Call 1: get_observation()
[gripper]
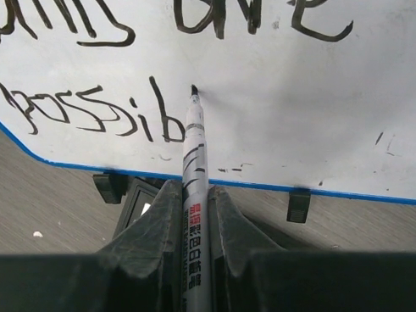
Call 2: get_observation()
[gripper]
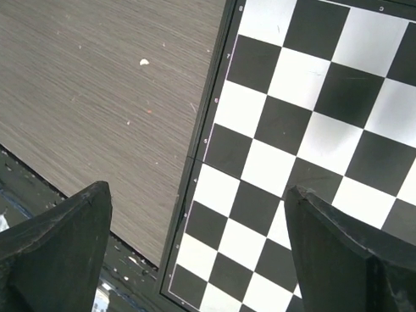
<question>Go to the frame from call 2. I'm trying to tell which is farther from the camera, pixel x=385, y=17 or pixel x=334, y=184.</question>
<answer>Pixel x=334, y=184 is further.</answer>
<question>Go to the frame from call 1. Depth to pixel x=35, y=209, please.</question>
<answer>Maybe 332 mm.</answer>
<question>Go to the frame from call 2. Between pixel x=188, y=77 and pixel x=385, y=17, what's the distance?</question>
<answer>That's roughly 161 mm.</answer>
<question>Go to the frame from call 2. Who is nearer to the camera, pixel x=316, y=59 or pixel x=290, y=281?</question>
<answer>Pixel x=316, y=59 is nearer.</answer>
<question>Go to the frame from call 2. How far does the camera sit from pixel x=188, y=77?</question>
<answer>It's 322 mm away.</answer>
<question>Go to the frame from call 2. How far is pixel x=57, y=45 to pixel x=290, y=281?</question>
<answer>Approximately 329 mm.</answer>
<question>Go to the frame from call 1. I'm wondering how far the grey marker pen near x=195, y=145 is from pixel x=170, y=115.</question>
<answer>Around 55 mm, point to point.</answer>
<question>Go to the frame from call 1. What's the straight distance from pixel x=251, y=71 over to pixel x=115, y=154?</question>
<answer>About 131 mm apart.</answer>
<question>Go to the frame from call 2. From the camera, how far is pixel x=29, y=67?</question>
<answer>Estimated at 417 mm.</answer>
